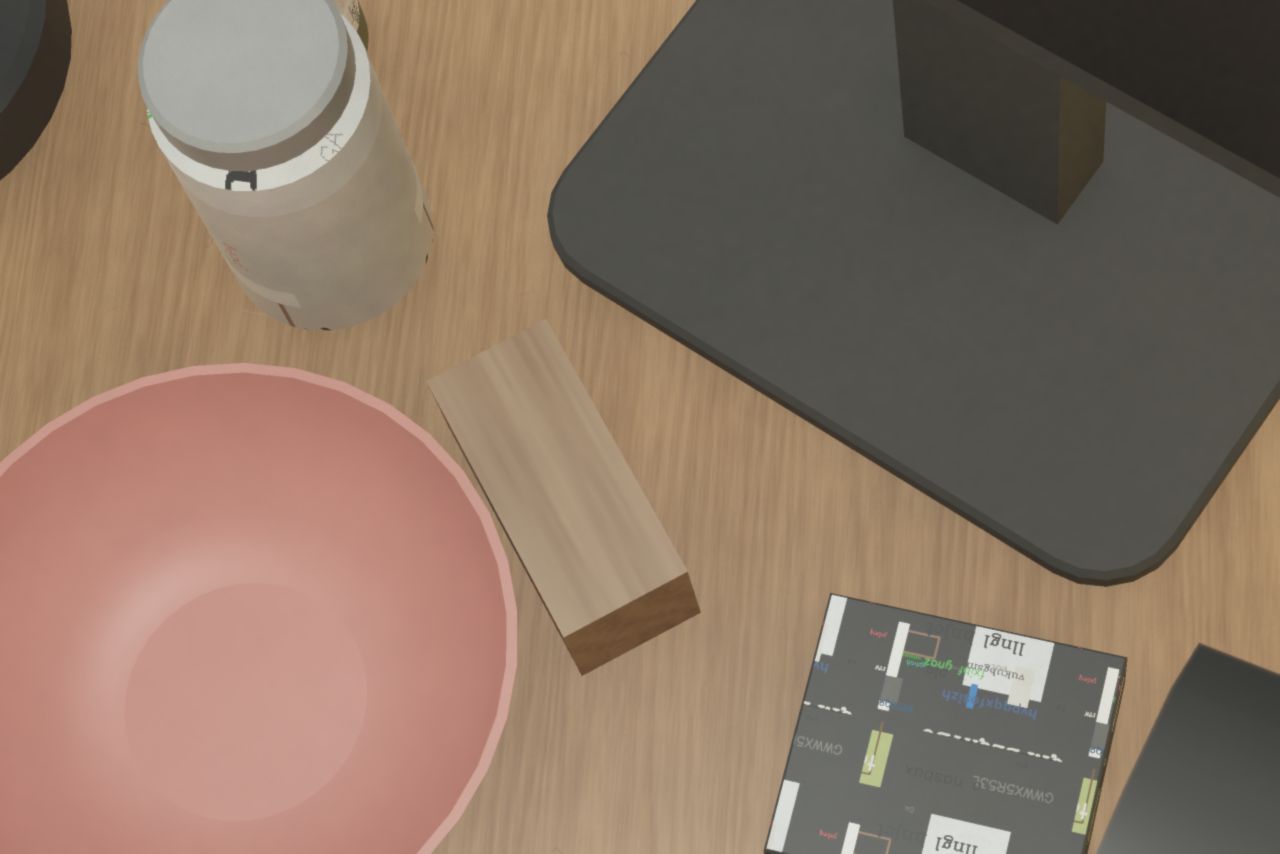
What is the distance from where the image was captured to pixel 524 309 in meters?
0.909

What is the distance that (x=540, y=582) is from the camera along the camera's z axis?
836 millimetres

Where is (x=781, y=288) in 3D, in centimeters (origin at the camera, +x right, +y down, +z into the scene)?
(4.2, -4.1, 89.1)

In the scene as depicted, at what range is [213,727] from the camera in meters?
0.867

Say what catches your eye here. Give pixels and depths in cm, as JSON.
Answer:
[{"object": "block", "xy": [565, 497], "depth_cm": 84.5}]

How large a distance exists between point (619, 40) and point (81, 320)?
19.0 centimetres

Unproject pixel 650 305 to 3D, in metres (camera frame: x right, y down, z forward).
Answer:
(0.003, -0.036, 0.894)

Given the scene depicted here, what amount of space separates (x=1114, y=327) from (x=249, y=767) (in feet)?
0.927

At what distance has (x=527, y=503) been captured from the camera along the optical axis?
84.6 centimetres

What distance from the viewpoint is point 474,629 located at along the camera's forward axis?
0.845 m

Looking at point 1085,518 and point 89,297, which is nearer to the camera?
point 1085,518

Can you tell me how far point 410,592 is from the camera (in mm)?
867

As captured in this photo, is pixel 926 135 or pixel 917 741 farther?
pixel 926 135

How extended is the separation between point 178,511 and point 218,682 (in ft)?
0.173

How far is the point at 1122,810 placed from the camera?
1.187 ft

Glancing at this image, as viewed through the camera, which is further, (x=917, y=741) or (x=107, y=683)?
(x=107, y=683)

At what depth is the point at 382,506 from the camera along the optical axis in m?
0.869
